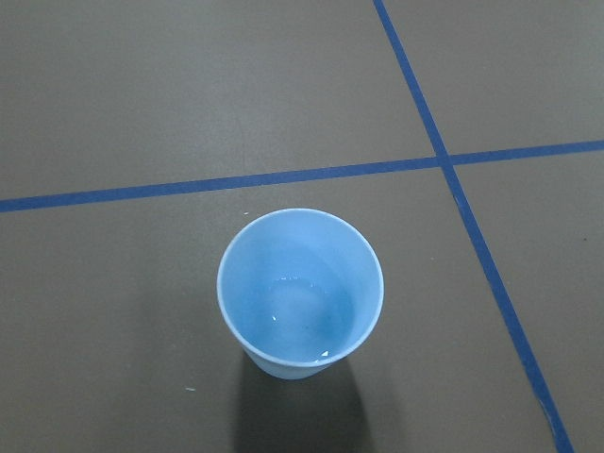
Input: How far from the camera would you say pixel [498, 249] is? In inches, please.
Output: About 12.3 inches.
Input: How do pixel [276, 108] and pixel [20, 245] compare, which is closer to the camera?
Output: Pixel [20, 245].
Input: Quick check: how far is pixel [20, 55] from pixel [226, 71]? In inches, please.
Output: About 6.9 inches.
Input: how far away is pixel [161, 74] from the camera in this shot
In inches, please.
Output: About 14.7 inches.
